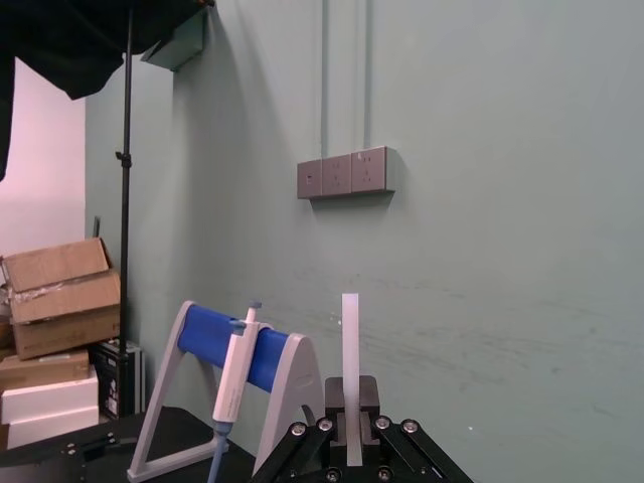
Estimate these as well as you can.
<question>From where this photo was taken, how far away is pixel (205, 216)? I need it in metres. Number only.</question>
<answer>1.328</answer>
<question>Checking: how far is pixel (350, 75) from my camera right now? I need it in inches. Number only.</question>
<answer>34.7</answer>
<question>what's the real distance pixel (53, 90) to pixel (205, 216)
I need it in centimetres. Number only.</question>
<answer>165.4</answer>
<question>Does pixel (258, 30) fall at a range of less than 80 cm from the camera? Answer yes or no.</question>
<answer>no</answer>
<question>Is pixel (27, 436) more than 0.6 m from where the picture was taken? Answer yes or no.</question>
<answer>yes</answer>
